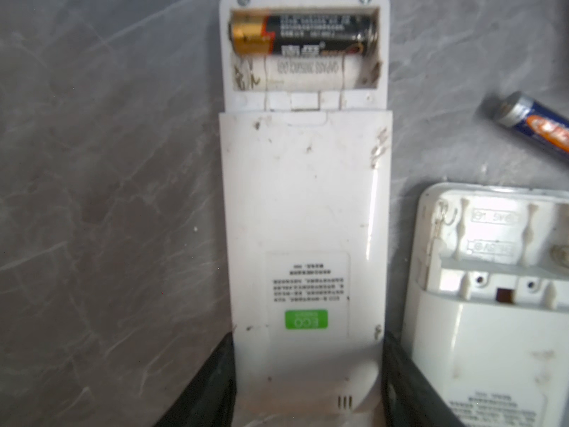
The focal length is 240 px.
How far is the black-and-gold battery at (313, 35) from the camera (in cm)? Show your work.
Actual size: about 4.6 cm
Edge pixels: (229, 34), (377, 36)
Size in the image = sqrt((377 - 229)^2 + (36 - 34)^2) = 148 px
Distance from the camera = focal length * actual size / size in the image = 240 * 4.6 / 148 = 7.5 cm
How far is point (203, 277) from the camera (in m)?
0.105
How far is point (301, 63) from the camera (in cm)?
8.1
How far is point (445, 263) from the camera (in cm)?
8.2
